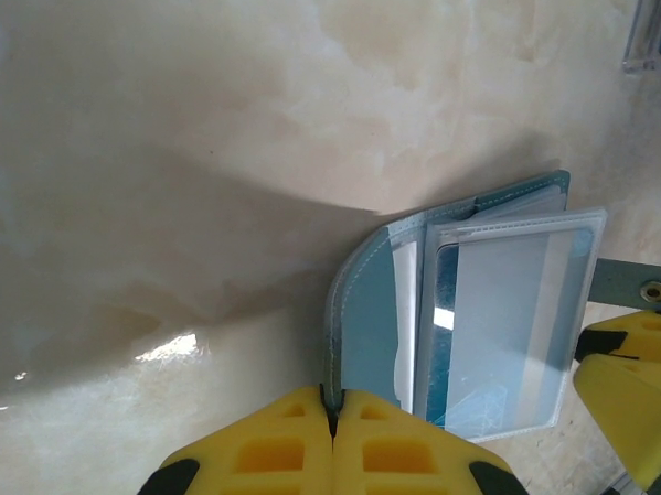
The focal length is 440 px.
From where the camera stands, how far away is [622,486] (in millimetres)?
531

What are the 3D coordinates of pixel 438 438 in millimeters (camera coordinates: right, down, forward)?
(17, 31, 69)

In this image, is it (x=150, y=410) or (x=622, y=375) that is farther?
(x=622, y=375)

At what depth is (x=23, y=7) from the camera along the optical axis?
0.221 ft

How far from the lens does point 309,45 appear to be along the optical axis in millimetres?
98

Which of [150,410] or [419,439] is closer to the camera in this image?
[419,439]

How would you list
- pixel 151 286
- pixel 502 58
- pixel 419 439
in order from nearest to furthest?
pixel 419 439, pixel 151 286, pixel 502 58

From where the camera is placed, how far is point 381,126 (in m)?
0.12

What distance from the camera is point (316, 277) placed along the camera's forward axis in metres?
0.12

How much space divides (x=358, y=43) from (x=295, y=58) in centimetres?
1.8

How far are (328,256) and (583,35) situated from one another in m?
0.13

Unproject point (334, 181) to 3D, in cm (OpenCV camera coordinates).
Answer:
(0.1, -1.7, 11.4)

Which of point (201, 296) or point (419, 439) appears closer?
point (419, 439)

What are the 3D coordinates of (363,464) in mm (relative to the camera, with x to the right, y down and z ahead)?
(5, 32, 63)

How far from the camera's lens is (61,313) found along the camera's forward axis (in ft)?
0.28

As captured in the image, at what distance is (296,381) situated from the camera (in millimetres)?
129

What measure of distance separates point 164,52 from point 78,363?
65mm

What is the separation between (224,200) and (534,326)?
4.62 inches

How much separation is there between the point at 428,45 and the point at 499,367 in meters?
0.11

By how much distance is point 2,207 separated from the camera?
0.241 ft

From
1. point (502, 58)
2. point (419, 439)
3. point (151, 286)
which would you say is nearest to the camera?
point (419, 439)

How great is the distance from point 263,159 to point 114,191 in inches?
1.28

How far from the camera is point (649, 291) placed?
186mm
